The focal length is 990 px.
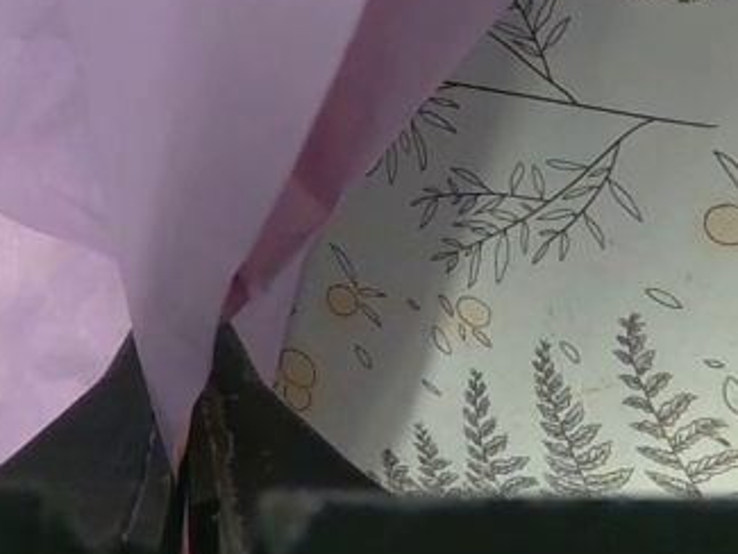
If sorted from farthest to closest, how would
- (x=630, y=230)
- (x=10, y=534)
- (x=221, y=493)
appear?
1. (x=630, y=230)
2. (x=221, y=493)
3. (x=10, y=534)

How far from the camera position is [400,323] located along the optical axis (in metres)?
0.238

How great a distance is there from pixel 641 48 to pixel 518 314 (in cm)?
6.1

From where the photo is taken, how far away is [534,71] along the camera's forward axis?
0.684 feet

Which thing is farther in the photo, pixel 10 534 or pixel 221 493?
pixel 221 493

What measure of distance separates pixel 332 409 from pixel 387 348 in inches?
0.97

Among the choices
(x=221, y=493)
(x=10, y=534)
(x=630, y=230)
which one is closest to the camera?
(x=10, y=534)

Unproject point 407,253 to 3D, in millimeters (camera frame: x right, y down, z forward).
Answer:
(8, -6, 233)

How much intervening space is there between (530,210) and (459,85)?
0.100 ft

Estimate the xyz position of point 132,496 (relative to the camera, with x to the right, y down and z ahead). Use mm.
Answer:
(-18, 17, 76)

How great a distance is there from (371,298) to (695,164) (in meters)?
0.079

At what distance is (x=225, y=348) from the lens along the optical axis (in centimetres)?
11.9

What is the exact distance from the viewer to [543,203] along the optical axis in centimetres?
21.4

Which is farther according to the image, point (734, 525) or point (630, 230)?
point (630, 230)

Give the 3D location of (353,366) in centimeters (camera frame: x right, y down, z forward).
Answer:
(-0.5, 2.2, 24.7)

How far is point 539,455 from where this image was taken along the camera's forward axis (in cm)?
22.8

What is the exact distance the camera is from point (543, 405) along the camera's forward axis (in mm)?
225

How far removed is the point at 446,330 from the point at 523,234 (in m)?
0.030

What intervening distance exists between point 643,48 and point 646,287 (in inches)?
1.85

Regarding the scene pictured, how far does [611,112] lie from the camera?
20.3 centimetres

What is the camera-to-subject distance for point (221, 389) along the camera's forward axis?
0.341 feet

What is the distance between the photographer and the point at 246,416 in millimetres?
97

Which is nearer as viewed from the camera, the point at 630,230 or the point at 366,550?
the point at 366,550
